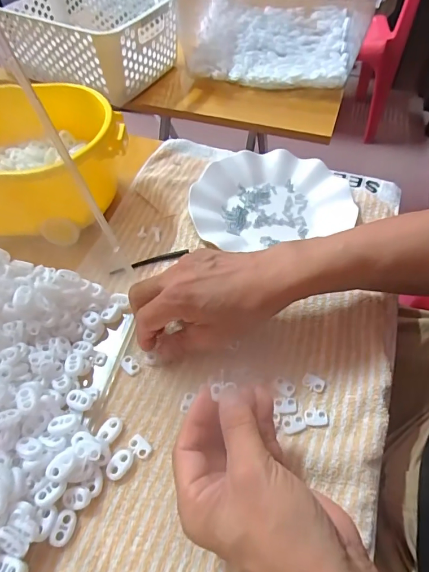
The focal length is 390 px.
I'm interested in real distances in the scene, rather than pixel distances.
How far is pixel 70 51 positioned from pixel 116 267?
1.223ft

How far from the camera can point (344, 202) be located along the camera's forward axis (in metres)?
0.454

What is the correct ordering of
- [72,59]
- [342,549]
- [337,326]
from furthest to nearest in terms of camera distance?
[72,59]
[337,326]
[342,549]

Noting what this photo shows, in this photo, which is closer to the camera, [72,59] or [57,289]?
[57,289]

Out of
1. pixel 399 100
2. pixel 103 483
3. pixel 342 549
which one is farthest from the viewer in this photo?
pixel 399 100

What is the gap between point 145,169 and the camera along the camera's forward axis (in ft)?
1.688

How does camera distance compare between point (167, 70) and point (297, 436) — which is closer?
point (297, 436)

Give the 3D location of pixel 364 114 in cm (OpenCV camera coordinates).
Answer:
(63.8, -72.6, 166.4)

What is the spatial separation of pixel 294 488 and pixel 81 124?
45.1cm

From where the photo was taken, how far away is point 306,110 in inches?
24.46

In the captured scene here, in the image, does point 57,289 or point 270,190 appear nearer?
point 57,289

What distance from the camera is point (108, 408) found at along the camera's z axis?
0.329 metres

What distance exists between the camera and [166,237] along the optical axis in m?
0.440

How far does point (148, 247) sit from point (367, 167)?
124.1cm

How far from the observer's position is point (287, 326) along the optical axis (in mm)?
374

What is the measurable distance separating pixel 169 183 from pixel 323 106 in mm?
312

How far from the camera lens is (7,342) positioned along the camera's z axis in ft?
1.064

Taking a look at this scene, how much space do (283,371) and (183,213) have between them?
0.719 feet

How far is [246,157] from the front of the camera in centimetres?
49.8

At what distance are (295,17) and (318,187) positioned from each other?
52.9cm

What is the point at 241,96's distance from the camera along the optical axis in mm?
641

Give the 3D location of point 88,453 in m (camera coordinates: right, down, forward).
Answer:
(-0.092, 0.122, 0.286)

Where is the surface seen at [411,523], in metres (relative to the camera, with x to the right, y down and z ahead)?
(0.157, 0.188, 0.312)
